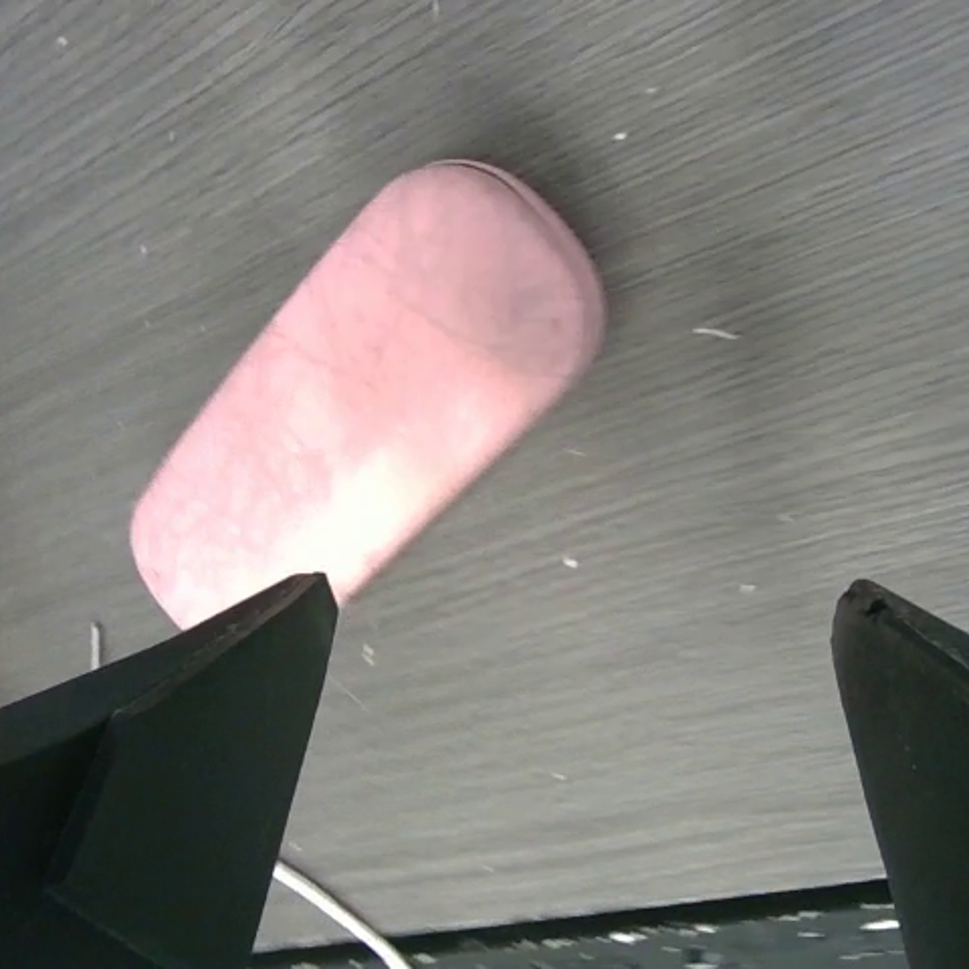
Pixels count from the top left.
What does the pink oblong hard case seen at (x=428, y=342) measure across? 5.8 cm
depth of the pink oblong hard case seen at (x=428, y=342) 18.9 cm
